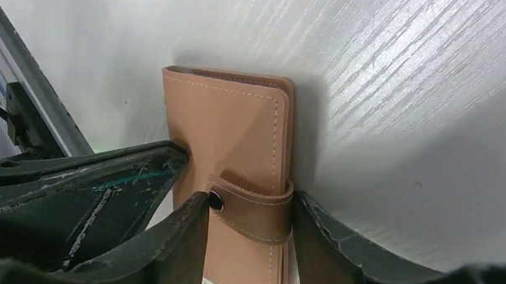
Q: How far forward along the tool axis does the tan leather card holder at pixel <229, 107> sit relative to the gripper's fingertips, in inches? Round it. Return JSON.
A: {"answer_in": 1}
